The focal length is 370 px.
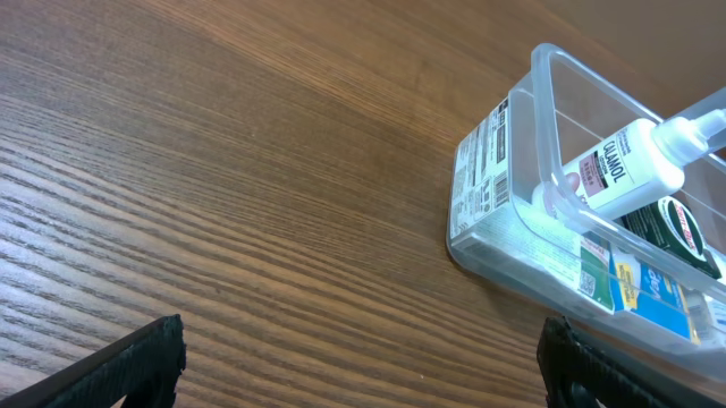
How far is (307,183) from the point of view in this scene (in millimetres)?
226

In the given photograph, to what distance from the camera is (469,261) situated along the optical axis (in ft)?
0.785

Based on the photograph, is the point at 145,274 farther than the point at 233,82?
No

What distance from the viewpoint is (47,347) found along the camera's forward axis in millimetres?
140

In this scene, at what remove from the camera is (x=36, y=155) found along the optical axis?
16.8cm

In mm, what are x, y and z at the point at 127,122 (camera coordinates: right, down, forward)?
(-125, -43, 193)

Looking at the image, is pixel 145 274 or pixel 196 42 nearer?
pixel 145 274

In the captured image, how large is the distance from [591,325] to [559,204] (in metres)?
0.150

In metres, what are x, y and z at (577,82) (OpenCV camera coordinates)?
(0.140, -0.080, 0.239)

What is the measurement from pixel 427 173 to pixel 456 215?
47 mm

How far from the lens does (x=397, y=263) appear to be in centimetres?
22.8

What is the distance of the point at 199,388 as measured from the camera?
0.155 meters

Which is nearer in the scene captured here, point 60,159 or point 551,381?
point 551,381

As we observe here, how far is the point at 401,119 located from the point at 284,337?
185mm

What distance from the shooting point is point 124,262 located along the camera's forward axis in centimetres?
16.4

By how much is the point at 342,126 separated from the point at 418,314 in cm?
13.6

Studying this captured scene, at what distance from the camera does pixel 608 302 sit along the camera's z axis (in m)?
0.241

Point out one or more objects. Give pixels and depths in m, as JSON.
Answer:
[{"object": "container", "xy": [533, 227], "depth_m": 0.220}, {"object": "leaning bottle", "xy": [618, 170], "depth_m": 0.238}]
